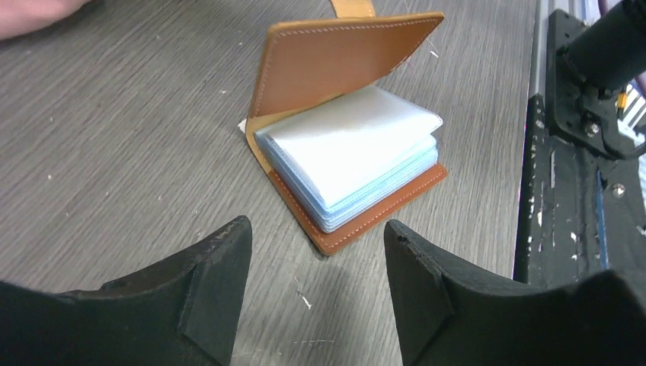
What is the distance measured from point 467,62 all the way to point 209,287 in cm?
29.2

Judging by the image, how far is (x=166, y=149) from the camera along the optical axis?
0.575 ft

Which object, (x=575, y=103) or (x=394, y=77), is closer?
(x=394, y=77)

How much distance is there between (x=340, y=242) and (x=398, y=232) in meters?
0.06

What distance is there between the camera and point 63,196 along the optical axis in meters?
0.15

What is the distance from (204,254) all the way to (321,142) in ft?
0.34

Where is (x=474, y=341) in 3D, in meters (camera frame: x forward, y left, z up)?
(0.062, -0.029, -0.029)

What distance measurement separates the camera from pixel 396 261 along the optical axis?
12.2 cm

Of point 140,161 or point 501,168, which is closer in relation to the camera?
point 140,161

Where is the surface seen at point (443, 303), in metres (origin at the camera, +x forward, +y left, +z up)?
(0.076, -0.028, -0.027)

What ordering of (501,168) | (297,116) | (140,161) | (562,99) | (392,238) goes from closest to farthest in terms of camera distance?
(392,238) < (140,161) < (297,116) < (501,168) < (562,99)

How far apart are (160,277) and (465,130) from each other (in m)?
0.24

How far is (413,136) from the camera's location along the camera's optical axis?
19.1cm

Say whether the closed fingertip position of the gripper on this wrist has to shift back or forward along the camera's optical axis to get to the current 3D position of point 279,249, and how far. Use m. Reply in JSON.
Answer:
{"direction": "forward", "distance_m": 0.020}

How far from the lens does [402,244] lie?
0.372 feet

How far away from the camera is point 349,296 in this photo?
0.17m

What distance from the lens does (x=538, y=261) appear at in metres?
0.22

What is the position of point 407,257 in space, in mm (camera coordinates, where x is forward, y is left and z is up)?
(106, -27, -23)

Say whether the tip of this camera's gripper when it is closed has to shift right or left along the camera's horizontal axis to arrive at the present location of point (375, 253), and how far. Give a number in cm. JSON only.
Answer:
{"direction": "right", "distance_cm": 3.2}

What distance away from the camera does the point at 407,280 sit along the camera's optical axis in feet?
0.35

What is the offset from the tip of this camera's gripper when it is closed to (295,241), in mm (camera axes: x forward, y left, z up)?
(24, 12, -12)

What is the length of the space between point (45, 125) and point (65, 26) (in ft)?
0.23

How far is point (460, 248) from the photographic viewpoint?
0.20m

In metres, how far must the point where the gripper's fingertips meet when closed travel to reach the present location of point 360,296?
0.05

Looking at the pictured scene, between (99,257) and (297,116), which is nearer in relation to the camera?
(99,257)

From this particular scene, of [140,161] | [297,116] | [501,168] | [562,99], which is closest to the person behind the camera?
[140,161]

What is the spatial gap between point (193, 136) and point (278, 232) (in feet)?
0.23
